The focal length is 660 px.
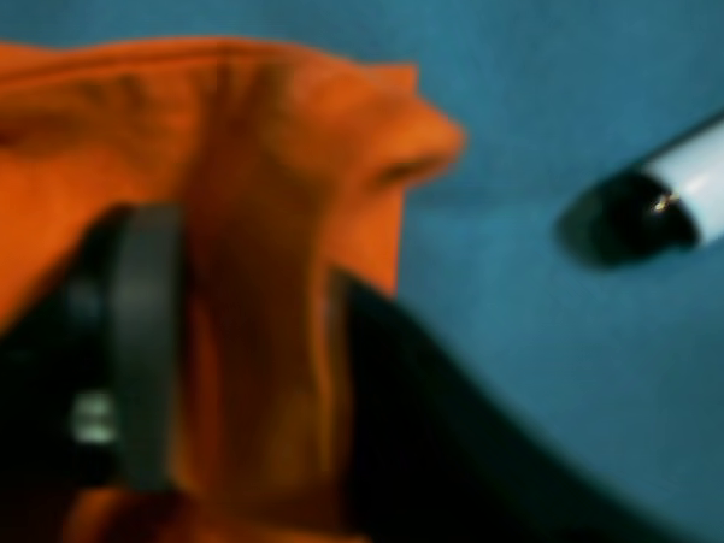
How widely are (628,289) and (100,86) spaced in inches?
4.32

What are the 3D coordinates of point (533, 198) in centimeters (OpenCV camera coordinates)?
(3.3, -1.5, 14.4)

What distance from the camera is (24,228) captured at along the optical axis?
10.8 cm

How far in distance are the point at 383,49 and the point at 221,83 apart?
0.042 meters

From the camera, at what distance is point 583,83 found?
142 millimetres

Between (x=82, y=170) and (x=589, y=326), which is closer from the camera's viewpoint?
(x=82, y=170)

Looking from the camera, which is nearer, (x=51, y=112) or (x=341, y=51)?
(x=51, y=112)

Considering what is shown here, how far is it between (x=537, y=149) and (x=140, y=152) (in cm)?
7.9

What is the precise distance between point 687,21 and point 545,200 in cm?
4.2

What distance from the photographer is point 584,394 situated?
0.148 meters

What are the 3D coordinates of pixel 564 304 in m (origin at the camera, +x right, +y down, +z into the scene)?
(0.040, 0.007, 0.146)

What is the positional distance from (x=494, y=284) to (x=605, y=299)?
0.022 m

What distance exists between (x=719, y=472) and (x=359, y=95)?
10.9 centimetres

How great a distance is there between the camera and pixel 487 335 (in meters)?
0.145

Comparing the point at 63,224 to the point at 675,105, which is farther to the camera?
the point at 675,105

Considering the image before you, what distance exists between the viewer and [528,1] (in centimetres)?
14.0

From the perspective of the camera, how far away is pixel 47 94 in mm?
103

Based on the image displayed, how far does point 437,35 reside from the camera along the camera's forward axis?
13.9 centimetres

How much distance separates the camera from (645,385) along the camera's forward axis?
149 millimetres

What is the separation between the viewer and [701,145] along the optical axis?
135mm

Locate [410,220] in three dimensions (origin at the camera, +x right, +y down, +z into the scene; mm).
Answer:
(9, -10, 142)
